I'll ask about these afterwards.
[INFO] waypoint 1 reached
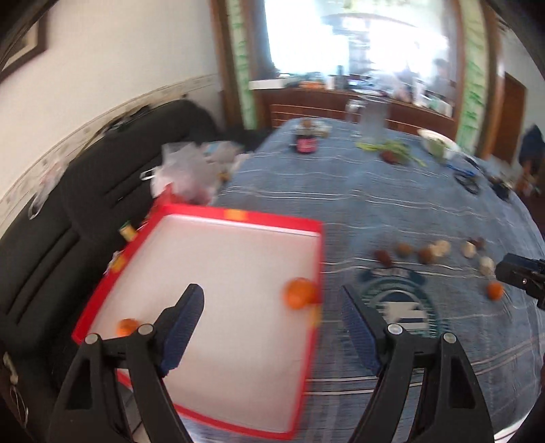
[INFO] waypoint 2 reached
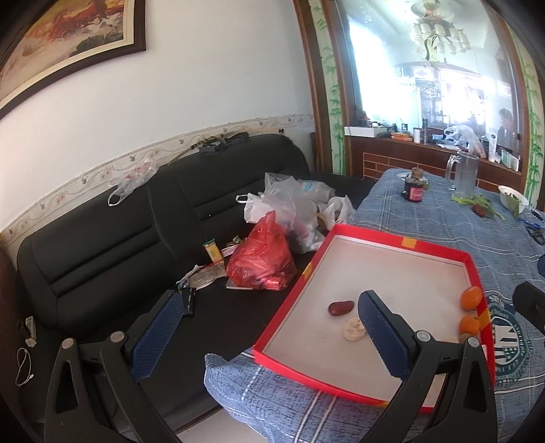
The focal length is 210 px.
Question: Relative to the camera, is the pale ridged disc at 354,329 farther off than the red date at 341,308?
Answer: no

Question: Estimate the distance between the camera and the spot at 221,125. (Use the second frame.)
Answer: around 116.0 cm

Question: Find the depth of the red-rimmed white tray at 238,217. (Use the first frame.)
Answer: around 30.4 cm

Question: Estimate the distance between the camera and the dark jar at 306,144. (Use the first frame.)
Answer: around 47.6 cm

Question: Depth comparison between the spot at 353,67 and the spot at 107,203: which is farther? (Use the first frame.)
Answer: the spot at 353,67

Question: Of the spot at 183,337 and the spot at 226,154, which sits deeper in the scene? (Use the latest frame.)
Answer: the spot at 226,154

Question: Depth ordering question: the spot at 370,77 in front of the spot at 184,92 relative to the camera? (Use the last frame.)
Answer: no

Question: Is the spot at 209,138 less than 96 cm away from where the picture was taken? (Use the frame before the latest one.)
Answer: no

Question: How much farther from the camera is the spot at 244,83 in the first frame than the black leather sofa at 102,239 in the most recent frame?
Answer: 56.6 cm

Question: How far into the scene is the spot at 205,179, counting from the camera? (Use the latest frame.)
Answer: around 95.1 cm

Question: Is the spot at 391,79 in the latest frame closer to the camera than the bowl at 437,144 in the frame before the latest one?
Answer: no

